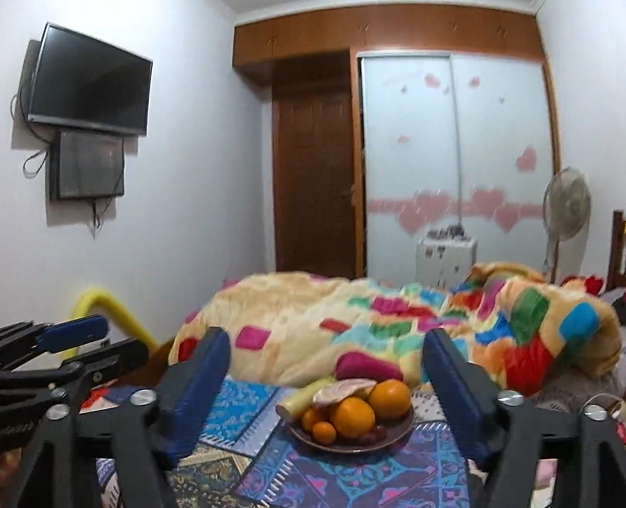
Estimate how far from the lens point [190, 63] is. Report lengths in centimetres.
That's 181.7 cm.
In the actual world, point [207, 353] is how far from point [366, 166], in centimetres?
Around 228.3 cm.
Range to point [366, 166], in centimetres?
The depth is 225.2 cm.
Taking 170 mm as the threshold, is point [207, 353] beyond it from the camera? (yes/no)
No
